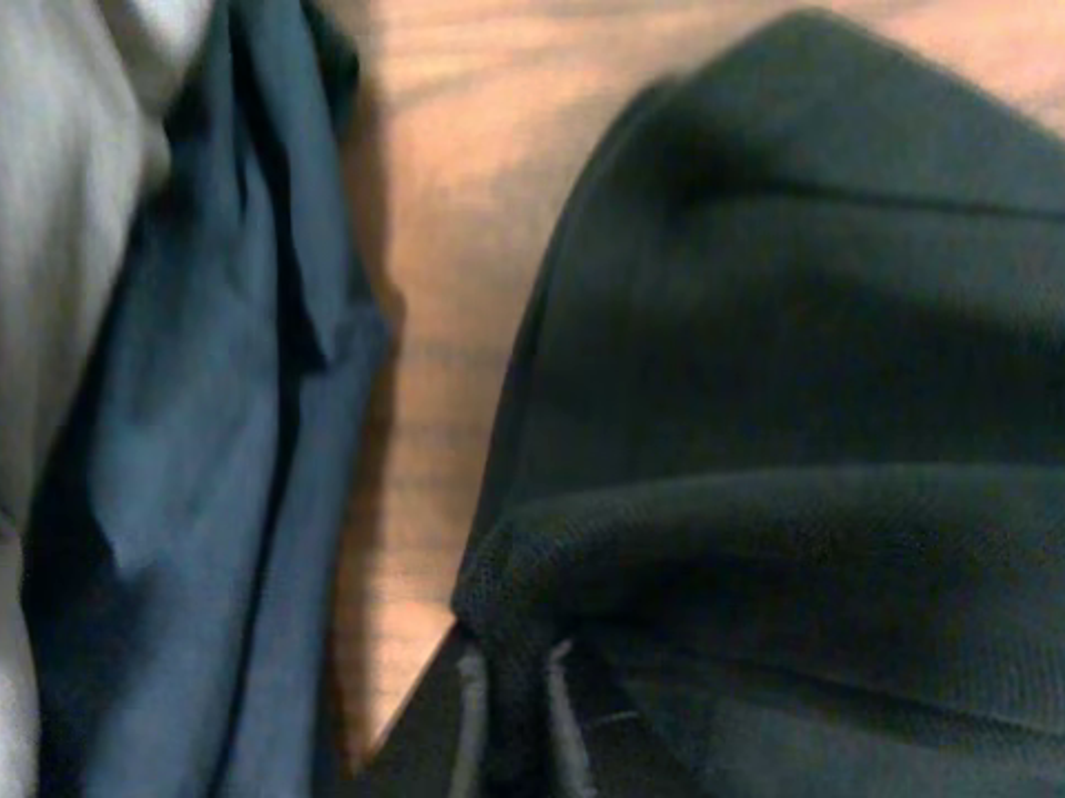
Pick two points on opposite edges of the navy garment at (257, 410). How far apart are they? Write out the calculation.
Physical size ≈ 4.9 cm
Endpoints: (85, 383), (361, 427)
Size in the image = √((361 - 85)² + (427 - 383)²) = 279 px
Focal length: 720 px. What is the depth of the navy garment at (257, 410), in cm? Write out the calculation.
Depth = focal length × physical size / size in the image = 720 × 4.9 / 279 = 12.6 cm
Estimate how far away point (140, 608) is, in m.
0.114
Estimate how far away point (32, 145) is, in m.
0.092
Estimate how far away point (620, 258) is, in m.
0.146
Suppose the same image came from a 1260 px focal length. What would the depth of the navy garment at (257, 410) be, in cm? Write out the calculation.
Depth = focal length × physical size / size in the image = 1260 × 4.9 / 279 = 22.1 cm
